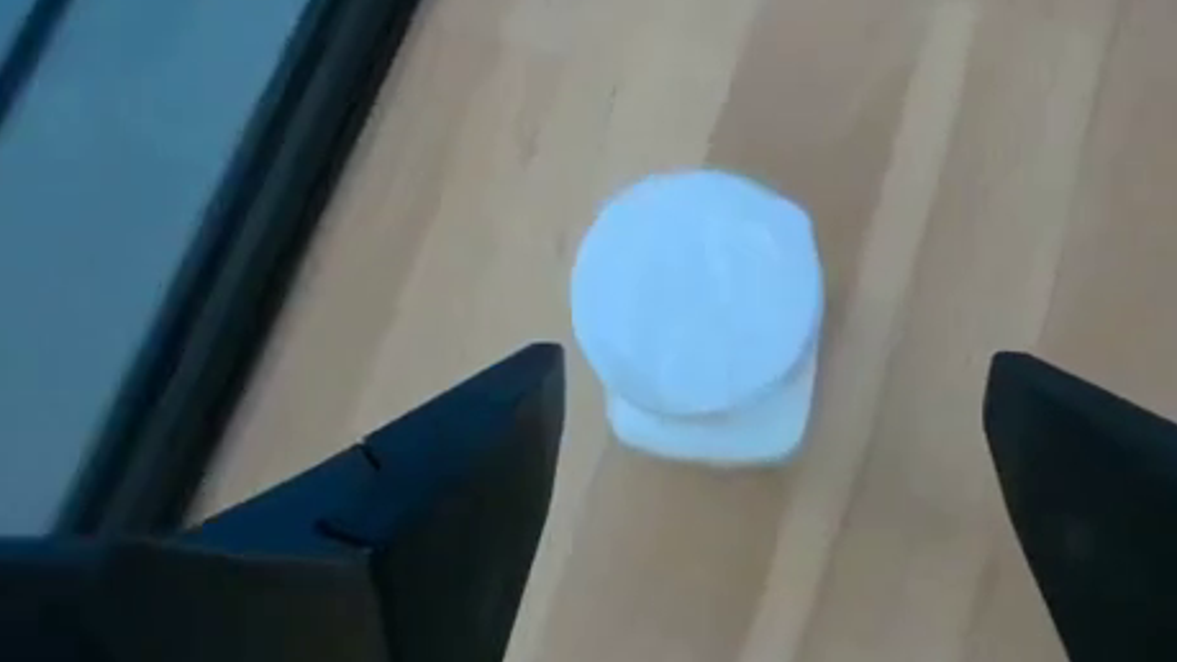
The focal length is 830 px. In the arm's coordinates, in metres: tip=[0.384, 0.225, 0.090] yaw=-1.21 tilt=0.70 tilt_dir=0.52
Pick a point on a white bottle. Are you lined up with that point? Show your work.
White bottle: pixel (698, 296)
Spot straight below the gripper: (786, 410)
Offset right in the image ≈ -0.013 m
Offset up in the image ≈ 0.017 m
Image right, in the arm's axes = (cos(yaw), sin(yaw)) = (cos(-1.21), sin(-1.21)) = (0.353, -0.936)
Image up, in the arm's axes = (-sin(yaw), cos(yaw)) = (0.936, 0.353)
Move = offset right · image right + offset up · image up = -0.013 · (0.353, -0.936) + 0.017 · (0.936, 0.353) = (0.011, 0.018) m
New position = tip + move = (0.384, 0.225) + (0.011, 0.018) = (0.395, 0.243) m
Length of the move = √(0.011² + 0.018²) = 0.021 m
Lined up (within 0.02 m)? 0.021 ≥ 0.02, so no
